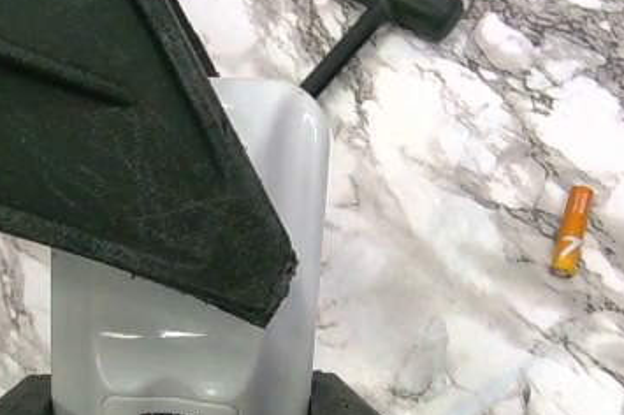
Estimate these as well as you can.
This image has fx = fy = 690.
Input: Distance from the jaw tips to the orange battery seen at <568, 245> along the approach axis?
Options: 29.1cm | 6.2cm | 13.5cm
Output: 13.5cm
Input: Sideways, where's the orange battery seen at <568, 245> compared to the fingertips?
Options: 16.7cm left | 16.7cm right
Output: 16.7cm right
